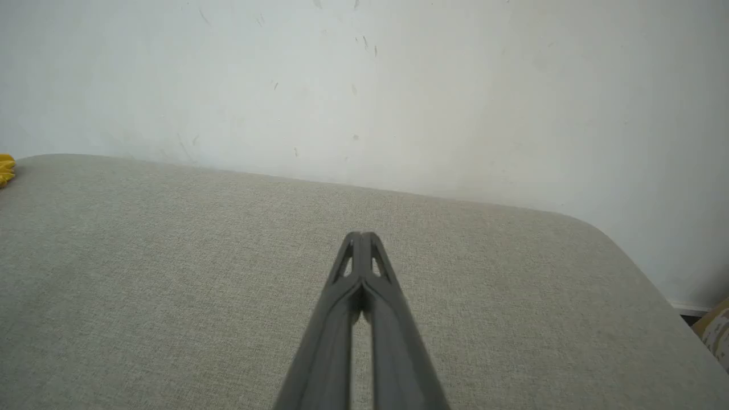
Say which is nearer to the lens: pixel <483, 39> or pixel <181, 80>.
Pixel <483, 39>
Does pixel <450, 173> lie farther from the camera than pixel <181, 390>?
Yes
What distance is pixel <213, 365> from the camera at? Don't use digits.
Twenty-one centimetres
Of pixel <218, 230> and pixel <555, 171>, is the latter farther from the camera?
Yes
